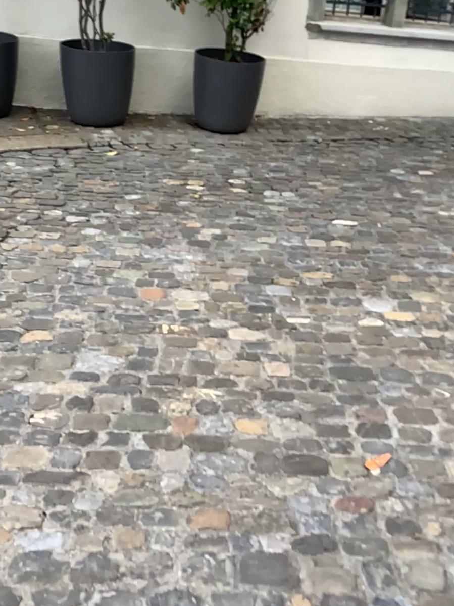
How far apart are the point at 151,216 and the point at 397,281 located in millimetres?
1289

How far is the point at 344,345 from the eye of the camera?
112 inches

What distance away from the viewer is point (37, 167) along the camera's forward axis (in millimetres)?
4705

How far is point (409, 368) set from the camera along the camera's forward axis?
8.97ft

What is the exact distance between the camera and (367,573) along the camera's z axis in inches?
71.8

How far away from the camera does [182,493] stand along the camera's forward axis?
2.04 m

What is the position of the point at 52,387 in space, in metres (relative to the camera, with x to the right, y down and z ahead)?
(-0.53, 0.26, 2.46)

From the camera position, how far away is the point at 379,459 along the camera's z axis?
223cm

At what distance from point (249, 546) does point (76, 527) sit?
1.35ft

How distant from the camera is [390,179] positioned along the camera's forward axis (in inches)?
195

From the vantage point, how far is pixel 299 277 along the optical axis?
3.39m

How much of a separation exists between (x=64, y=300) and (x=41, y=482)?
110cm

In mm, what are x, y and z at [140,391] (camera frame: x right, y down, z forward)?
(-268, 271, 2482)

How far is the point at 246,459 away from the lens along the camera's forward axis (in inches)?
86.4

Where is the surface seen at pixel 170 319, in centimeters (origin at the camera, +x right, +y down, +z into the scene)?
(-21, 6, 295)
